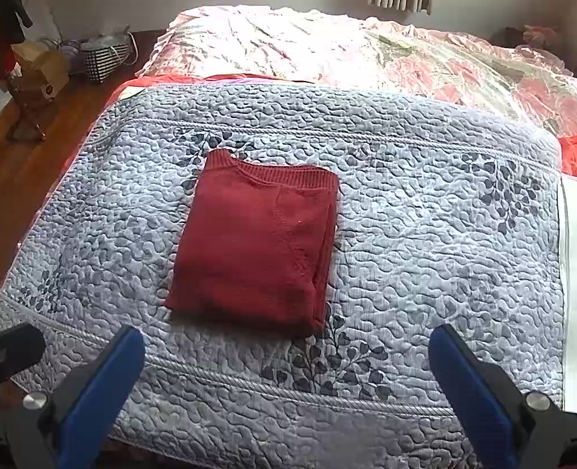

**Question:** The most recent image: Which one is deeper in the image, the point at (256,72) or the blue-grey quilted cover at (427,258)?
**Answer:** the point at (256,72)

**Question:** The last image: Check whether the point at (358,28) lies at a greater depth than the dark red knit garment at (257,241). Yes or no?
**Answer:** yes

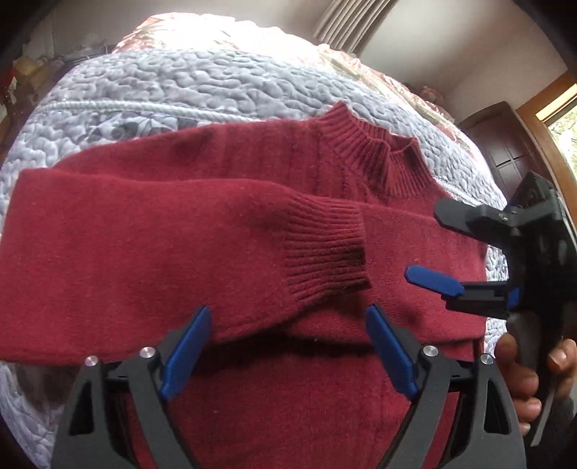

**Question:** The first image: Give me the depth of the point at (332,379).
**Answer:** 18.4in

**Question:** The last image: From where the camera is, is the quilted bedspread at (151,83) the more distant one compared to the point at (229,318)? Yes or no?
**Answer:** yes

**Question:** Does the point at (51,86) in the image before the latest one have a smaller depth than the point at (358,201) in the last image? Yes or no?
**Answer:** no

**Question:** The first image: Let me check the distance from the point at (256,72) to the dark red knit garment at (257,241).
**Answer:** 33.0in

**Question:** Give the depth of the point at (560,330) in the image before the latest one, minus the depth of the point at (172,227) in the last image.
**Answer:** 13.6in

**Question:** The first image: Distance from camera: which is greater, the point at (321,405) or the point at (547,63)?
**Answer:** the point at (547,63)

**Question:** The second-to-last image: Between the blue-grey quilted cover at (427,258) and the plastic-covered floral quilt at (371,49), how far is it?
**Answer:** 40.6in

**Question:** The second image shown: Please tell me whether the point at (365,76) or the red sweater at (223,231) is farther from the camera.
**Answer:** the point at (365,76)

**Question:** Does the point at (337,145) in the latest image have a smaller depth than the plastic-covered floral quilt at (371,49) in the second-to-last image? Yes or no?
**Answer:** yes

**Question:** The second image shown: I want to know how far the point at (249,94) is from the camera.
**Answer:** 7.7in

